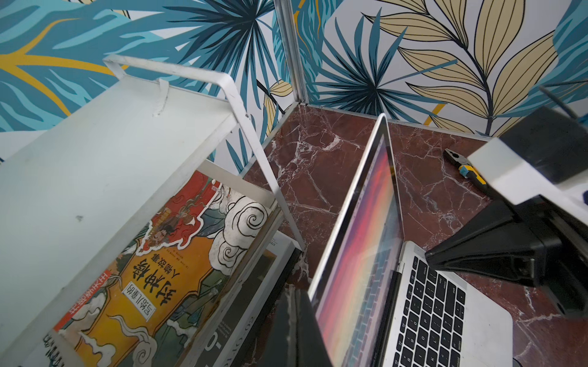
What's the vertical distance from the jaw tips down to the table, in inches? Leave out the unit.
13.4
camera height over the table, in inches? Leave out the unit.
17.5
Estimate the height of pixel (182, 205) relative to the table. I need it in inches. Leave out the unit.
8.6
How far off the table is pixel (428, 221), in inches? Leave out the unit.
0.0
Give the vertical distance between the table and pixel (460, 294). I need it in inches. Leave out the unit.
2.9
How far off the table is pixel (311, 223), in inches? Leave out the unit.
0.0
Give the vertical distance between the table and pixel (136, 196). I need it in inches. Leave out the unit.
13.8
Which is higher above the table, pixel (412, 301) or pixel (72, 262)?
pixel (72, 262)
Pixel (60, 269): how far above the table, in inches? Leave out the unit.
13.7
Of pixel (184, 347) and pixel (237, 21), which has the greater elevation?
pixel (237, 21)
